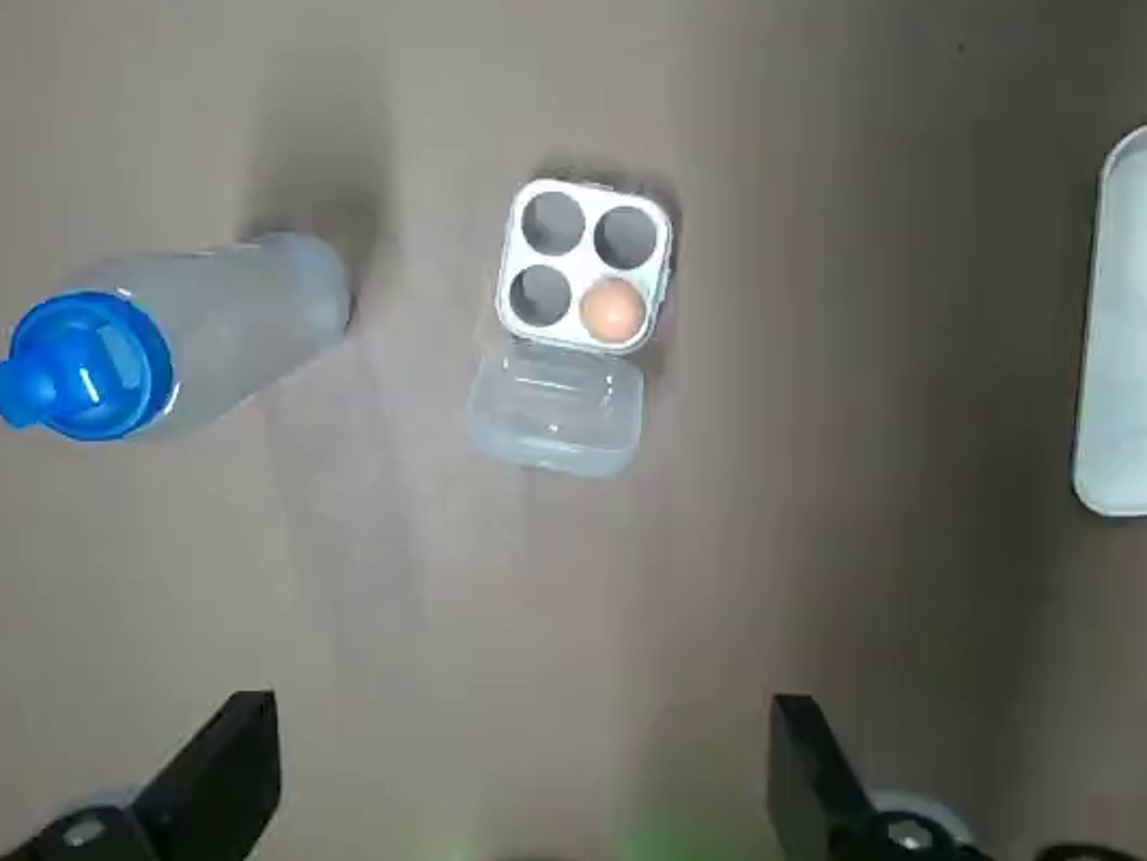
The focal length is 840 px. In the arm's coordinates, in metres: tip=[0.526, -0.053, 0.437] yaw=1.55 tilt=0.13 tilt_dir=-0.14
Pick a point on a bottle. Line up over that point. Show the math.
Bottle: pixel (151, 343)
Spot straight below the gripper: (581, 352)
Error right in the picture ≈ -0.178 m
Error up in the picture ≈ 0.038 m
Picture right, in the arm's axes = (cos(yaw), sin(yaw)) = (cos(1.55), sin(1.55)) = (0.021, 1.000)
Picture up, in the arm's axes = (-sin(yaw), cos(yaw)) = (-1.000, 0.021)
Move = error right × picture right + error up × picture up = -0.178 × (0.021, 1.000) + 0.038 × (-1.000, 0.021) = (-0.042, -0.177) m
Goal = tip + move = (0.526, -0.053) + (-0.042, -0.177) = (0.484, -0.230) m
Distance to move = √((-0.042)² + (-0.177)²) = 0.182 m
Lined up to begin with (within 0.02 m)? 0.182 ≥ 0.02, so no
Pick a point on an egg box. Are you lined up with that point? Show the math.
Egg box: pixel (573, 235)
Spot straight below the gripper: (581, 352)
Error right in the picture ≈ -0.005 m
Error up in the picture ≈ 0.076 m
Picture right, in the arm's axes = (cos(yaw), sin(yaw)) = (cos(1.55), sin(1.55)) = (0.021, 1.000)
Picture up, in the arm's axes = (-sin(yaw), cos(yaw)) = (-1.000, 0.021)
Move = error right × picture right + error up × picture up = -0.005 × (0.021, 1.000) + 0.076 × (-1.000, 0.021) = (-0.076, -0.003) m
Goal = tip + move = (0.526, -0.053) + (-0.076, -0.003) = (0.450, -0.056) m
Distance to move = √((-0.076)² + (-0.003)²) = 0.076 m
Lined up (within 0.02 m)? 0.076 ≥ 0.02, so no
